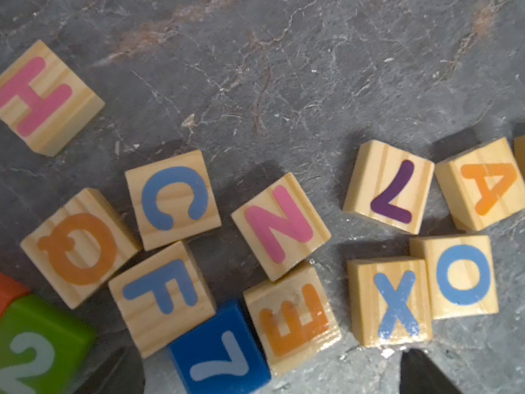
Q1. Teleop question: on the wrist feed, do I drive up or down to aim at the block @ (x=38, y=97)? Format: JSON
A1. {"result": "up"}

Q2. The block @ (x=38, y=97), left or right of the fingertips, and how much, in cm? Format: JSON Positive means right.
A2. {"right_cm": -8.6}

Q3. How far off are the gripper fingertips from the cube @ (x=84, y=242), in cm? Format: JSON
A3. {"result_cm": 7.9}

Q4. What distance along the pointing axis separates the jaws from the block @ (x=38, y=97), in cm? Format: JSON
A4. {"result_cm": 6.9}

